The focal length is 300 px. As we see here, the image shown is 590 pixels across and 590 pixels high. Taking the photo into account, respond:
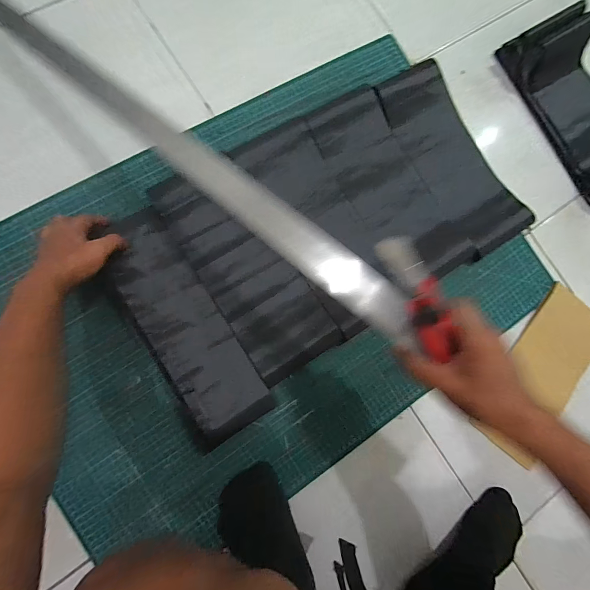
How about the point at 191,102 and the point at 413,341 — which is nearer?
the point at 413,341

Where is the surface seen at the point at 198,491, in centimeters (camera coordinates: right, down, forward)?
(-14.7, 29.8, 45.3)

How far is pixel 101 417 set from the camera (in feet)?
1.457

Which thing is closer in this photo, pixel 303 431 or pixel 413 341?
pixel 413 341

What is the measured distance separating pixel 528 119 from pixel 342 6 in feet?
1.402

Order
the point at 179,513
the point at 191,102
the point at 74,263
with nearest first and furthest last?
1. the point at 74,263
2. the point at 179,513
3. the point at 191,102

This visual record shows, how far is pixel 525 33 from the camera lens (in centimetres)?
55.3

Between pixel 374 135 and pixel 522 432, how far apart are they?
1.625 feet

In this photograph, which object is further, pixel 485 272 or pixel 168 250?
pixel 485 272

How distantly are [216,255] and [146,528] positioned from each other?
418 millimetres

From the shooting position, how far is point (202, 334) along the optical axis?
1.498 feet

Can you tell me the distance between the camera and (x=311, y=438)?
1.594ft

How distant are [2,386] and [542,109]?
0.929m

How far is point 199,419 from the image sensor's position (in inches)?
16.83

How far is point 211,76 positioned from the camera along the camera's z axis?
0.537 metres

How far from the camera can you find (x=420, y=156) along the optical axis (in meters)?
0.547

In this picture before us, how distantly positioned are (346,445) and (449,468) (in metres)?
0.182

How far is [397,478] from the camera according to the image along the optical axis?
1.646ft

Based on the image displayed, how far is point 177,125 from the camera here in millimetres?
503

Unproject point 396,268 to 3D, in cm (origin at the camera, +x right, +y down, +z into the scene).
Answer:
(8.9, -2.3, 26.1)

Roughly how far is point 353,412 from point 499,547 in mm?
298

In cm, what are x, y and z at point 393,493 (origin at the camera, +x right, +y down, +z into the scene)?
(16.5, 33.1, 49.7)

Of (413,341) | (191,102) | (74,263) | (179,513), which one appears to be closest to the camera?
(413,341)
